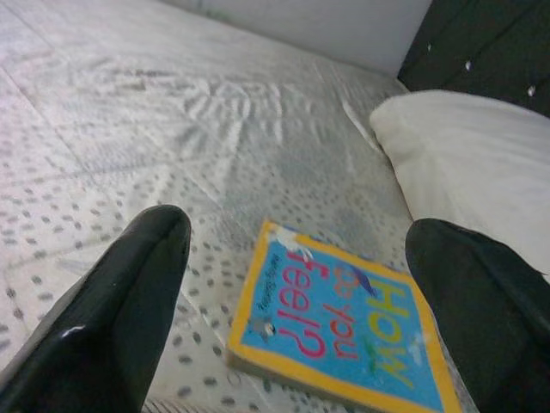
Compared with the surface at (9, 157), is the surface at (322, 65) farther from the camera? Return JSON.
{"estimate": true}
What's the distance from my viewpoint to the surface at (433, 265)? Report lengths in centimeters. No need to be exact. Return JSON.
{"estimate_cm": 9}
which is deeper the surface at (196, 397) or the surface at (422, 382)
Return JSON.
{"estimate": "surface at (422, 382)"}
the depth at the surface at (151, 90)? Report lengths in centimeters. No need to be exact. Return JSON.
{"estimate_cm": 60}
The surface at (487, 349) — depth? Report lengths in centimeters. No need to be exact. Return JSON.
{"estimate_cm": 7}
In the actual world, the surface at (196, 397) is how far from the surface at (487, 349)? Report lengths in centimeters. No need to be exact. Return JSON.
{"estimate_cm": 21}
Let me check the distance from the surface at (9, 157) to the surface at (322, 65). Report lengths in centimeters. No need to be exact. Return JSON.
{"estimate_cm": 105}
